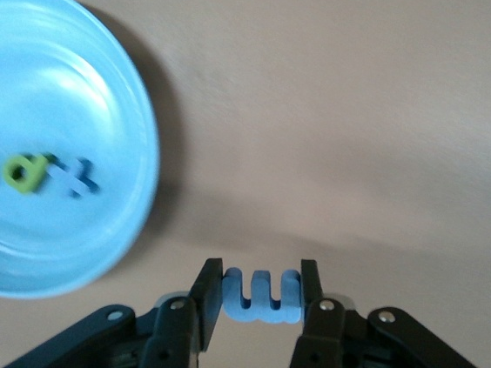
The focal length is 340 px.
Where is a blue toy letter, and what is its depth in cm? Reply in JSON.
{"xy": [261, 297], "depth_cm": 14.6}
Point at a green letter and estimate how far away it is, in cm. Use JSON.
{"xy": [25, 171], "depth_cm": 22.8}
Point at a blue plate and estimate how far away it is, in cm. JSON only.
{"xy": [62, 81], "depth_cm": 22.0}
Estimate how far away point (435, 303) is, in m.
0.22
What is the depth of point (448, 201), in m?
0.21
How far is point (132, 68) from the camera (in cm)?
19.0
